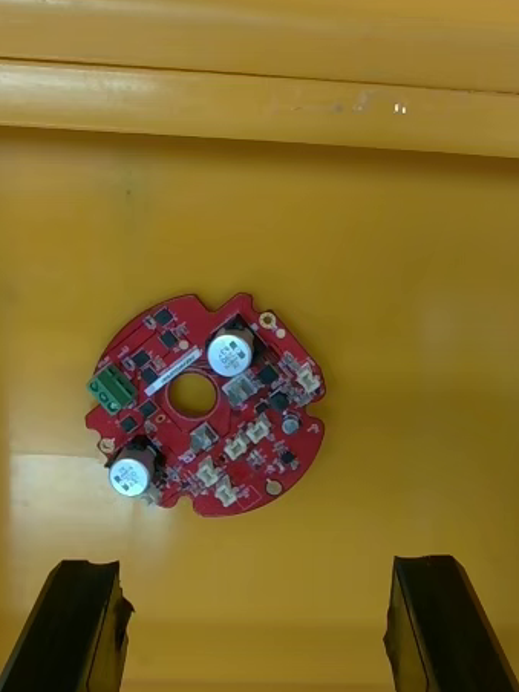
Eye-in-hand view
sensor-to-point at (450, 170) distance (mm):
211
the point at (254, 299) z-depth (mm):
230
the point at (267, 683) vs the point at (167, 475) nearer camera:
point at (167, 475)
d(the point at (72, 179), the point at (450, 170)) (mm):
136
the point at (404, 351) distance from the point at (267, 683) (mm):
193
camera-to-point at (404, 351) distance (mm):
241
